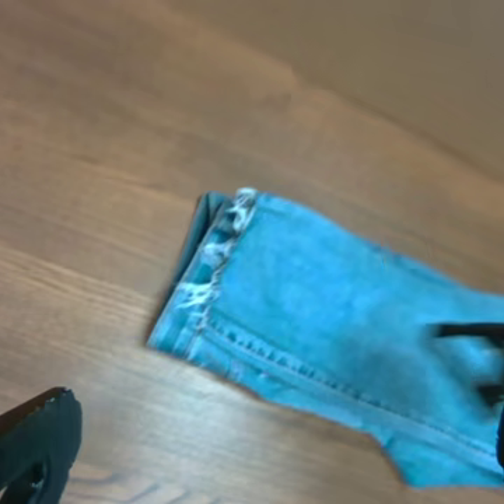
What forward distance along the tool axis separates the fingertips from the denim @ column 301, row 308? Measure in centimetres. Roughly is fine. Write numbers in words.
thirty-three centimetres
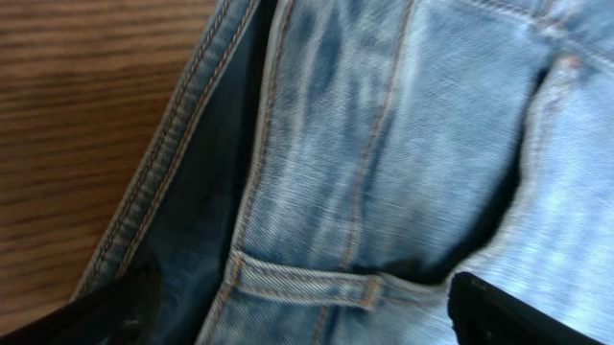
What forward distance along the tool axis separates the fingertips from the denim @ column 429, row 114? Measure in centimetres. Roughly is fine. Write numbers in words.
four centimetres
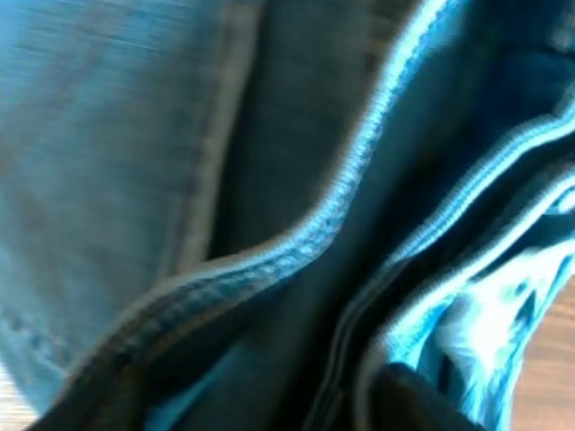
What forward distance along the tool axis separates the fingertips from the denim @ column 292, row 100? Measure in centimetres. Roughly is fine. Write numbers in words.
fifteen centimetres
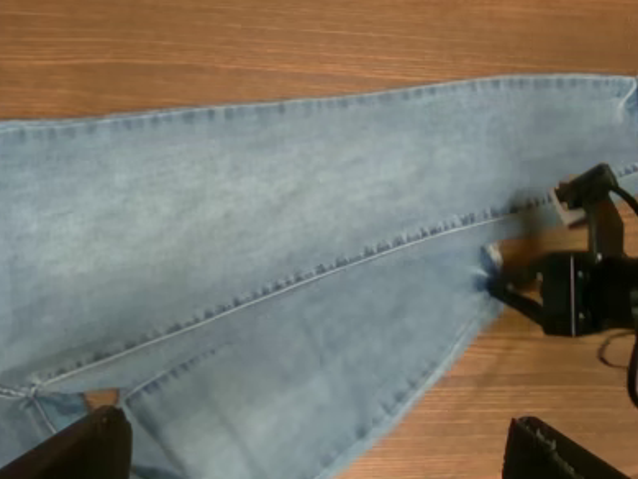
What forward distance along the tool axis separates the fingertips from the denim @ column 212, row 260? Measure in centimetres. Roughly is fine. Write numbers in words.
thirty-four centimetres
